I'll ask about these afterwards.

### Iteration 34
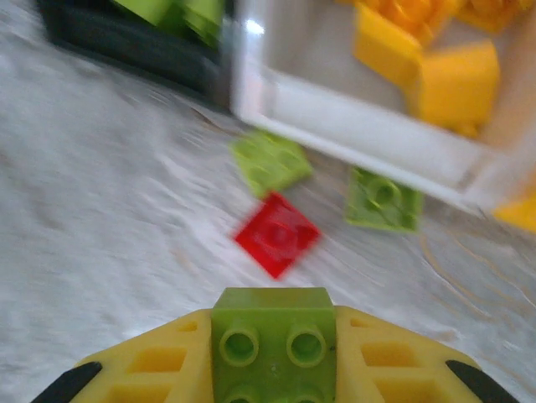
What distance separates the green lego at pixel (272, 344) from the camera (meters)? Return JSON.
{"result_m": 0.08}

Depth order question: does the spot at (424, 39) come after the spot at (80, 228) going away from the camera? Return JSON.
{"result": false}

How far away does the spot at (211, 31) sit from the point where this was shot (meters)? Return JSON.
{"result_m": 0.17}

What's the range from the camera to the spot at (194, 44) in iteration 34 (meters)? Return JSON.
{"result_m": 0.15}


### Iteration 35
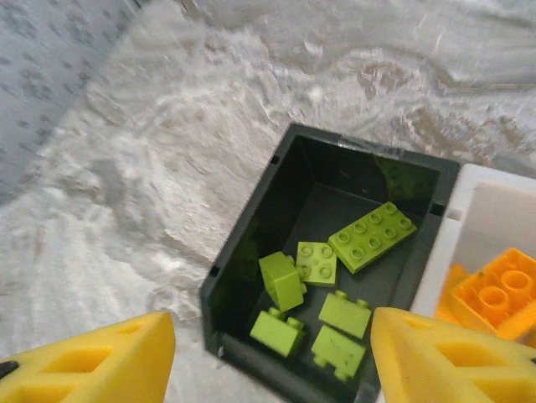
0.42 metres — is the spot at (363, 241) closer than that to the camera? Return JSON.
{"result": true}

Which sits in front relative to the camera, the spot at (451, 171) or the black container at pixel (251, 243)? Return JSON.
{"result": "spot at (451, 171)"}

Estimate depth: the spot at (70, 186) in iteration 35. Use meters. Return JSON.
{"result_m": 0.42}


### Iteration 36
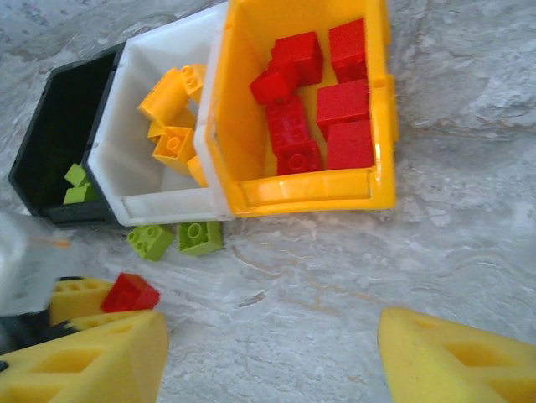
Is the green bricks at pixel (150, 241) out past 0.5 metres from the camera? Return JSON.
{"result": false}

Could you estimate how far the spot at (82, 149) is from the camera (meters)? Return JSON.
{"result_m": 0.39}


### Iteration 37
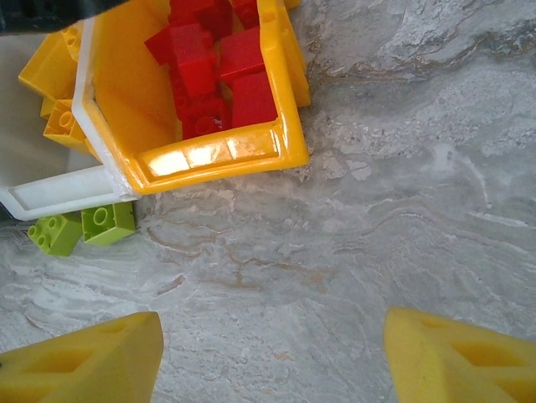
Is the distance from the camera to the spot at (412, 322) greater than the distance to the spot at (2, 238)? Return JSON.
{"result": false}

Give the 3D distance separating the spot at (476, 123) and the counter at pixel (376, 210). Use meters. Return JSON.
{"result_m": 0.07}

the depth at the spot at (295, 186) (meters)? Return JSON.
{"result_m": 0.21}

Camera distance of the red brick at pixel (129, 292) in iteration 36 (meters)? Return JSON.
{"result_m": 0.24}

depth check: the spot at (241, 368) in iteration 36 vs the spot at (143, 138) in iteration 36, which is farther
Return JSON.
{"result": "spot at (143, 138) in iteration 36"}


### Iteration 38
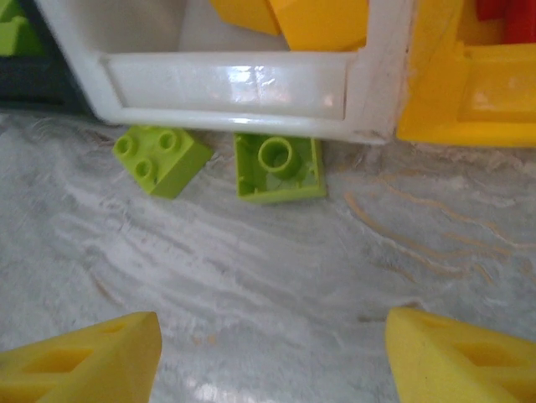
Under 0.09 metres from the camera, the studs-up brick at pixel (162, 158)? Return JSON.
{"result": false}

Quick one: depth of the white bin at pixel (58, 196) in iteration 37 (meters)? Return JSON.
{"result_m": 0.24}


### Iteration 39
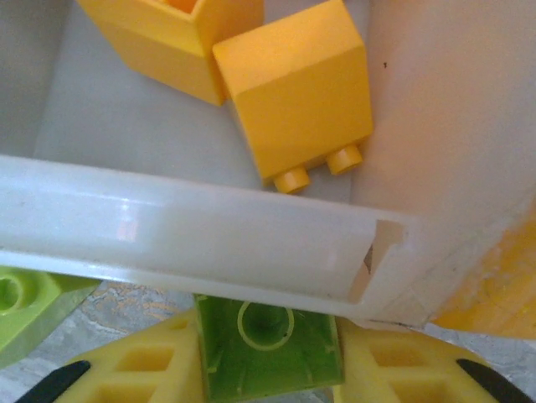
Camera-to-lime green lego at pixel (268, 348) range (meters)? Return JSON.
{"result_m": 0.07}

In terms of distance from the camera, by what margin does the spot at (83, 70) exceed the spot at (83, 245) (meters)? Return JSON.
{"result_m": 0.04}

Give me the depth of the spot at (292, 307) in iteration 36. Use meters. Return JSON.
{"result_m": 0.24}

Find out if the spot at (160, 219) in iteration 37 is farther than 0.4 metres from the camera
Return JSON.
{"result": false}

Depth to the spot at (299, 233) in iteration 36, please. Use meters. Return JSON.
{"result_m": 0.26}

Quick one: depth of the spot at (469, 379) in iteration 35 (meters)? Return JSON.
{"result_m": 0.06}

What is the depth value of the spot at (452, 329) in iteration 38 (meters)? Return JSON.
{"result_m": 0.08}

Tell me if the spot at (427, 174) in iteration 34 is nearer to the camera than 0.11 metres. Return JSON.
{"result": false}

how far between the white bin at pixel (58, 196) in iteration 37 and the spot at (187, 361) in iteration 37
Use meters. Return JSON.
{"result_m": 0.15}

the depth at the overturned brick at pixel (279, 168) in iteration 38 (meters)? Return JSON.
{"result_m": 0.12}

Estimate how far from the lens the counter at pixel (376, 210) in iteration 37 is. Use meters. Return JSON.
{"result_m": 0.19}

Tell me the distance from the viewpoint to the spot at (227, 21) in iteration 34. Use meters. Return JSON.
{"result_m": 0.13}

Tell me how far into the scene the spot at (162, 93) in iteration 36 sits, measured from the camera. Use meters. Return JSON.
{"result_m": 0.30}

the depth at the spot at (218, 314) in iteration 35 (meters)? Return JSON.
{"result_m": 0.23}

